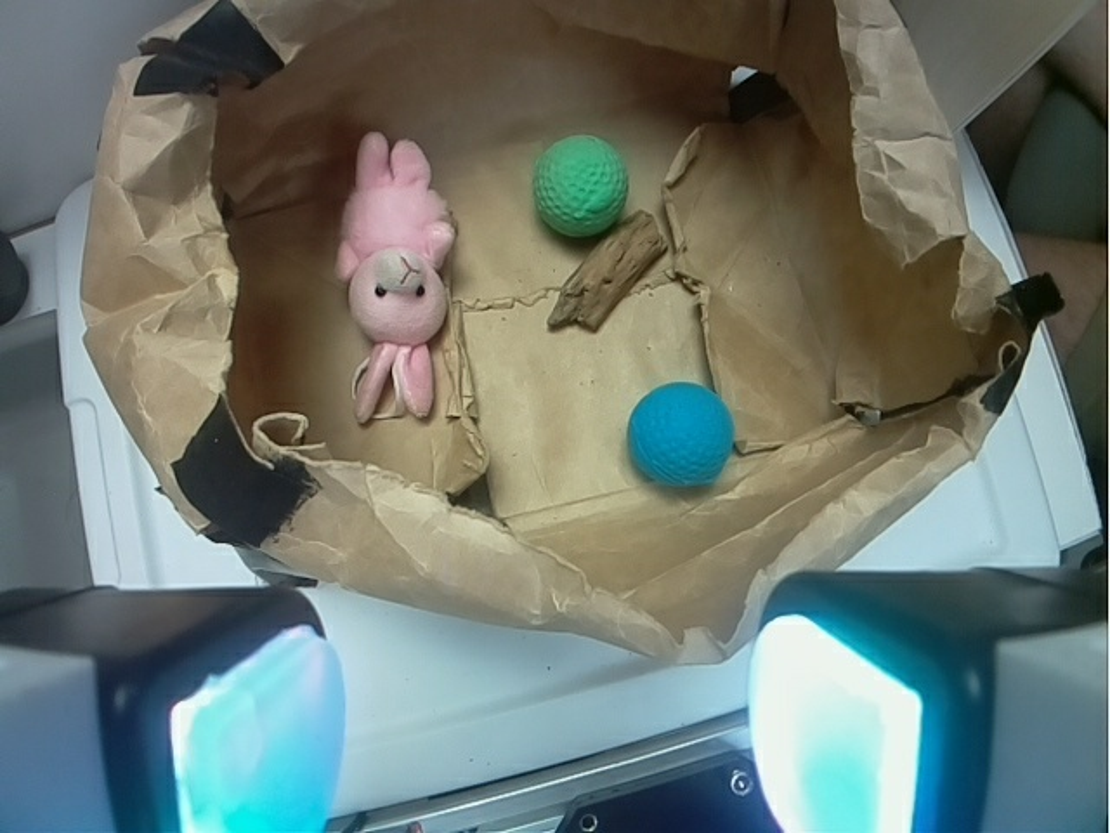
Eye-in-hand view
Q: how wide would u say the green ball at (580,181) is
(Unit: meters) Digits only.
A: 0.038
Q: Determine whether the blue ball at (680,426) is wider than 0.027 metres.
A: Yes
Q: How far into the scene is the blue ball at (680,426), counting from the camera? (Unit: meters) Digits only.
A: 0.211
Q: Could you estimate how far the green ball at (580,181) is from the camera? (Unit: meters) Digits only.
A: 0.222
